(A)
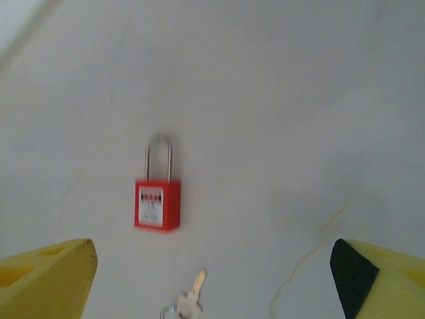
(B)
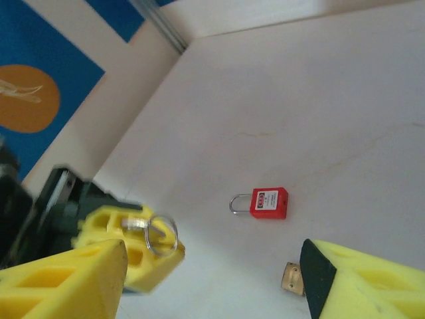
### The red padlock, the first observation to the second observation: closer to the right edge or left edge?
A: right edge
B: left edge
A

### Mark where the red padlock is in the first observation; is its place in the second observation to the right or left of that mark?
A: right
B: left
A

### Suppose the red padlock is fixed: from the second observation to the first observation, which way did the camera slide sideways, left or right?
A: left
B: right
B

